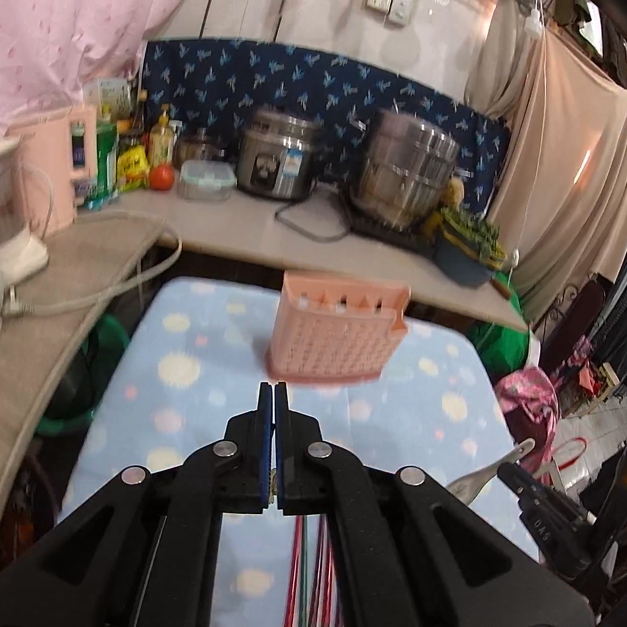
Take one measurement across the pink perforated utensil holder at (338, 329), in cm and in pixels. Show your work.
True span ≈ 15.4 cm
Opposite edges: (332, 383), (345, 277)
Apparent span = √((345 − 332)² + (383 − 277)²) = 107 px
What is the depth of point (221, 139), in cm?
92.1
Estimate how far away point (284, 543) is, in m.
0.250
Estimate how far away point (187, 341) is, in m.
0.442
